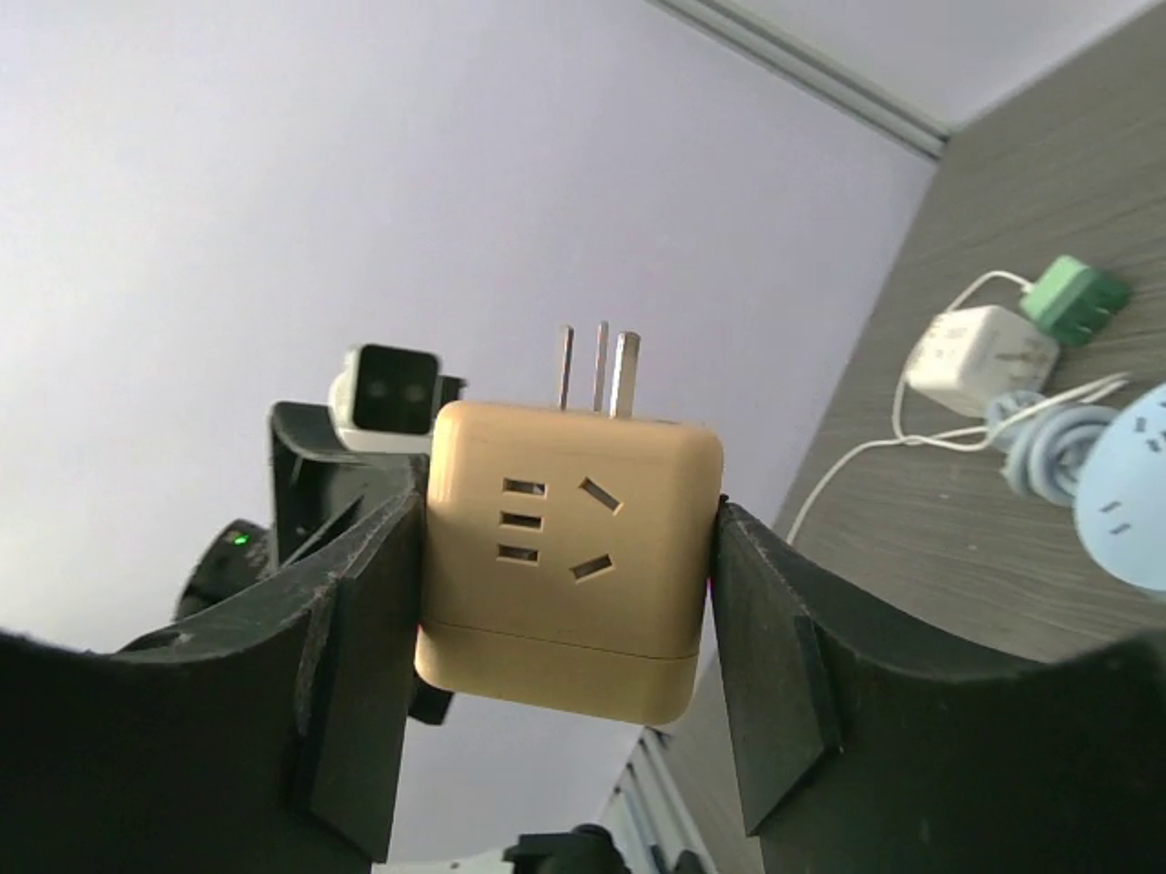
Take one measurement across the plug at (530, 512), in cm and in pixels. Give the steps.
Physical size ≈ 5.3 cm
Endpoints: (428, 498), (712, 537)
Size in the image = sqrt((712 - 428)^2 + (537 - 498)^2) = 287 px
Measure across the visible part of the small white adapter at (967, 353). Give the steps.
Physical size ≈ 7.7 cm
Endpoints: (925, 332), (1039, 389)
Size in the image = sqrt((1039 - 925)^2 + (389 - 332)^2) = 127 px
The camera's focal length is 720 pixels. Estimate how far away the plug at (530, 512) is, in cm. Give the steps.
Depth = focal length * physical size / size in the image = 720 * 5.3 / 287 = 13.3 cm
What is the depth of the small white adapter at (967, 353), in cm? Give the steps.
Depth = focal length * physical size / size in the image = 720 * 7.7 / 127 = 43.7 cm
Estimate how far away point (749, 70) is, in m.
0.779
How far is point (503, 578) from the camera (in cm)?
13.0
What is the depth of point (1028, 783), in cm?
5.1
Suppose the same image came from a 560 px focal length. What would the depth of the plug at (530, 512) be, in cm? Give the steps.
Depth = focal length * physical size / size in the image = 560 * 5.3 / 287 = 10.3 cm
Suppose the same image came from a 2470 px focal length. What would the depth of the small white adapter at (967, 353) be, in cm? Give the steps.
Depth = focal length * physical size / size in the image = 2470 * 7.7 / 127 = 149.8 cm
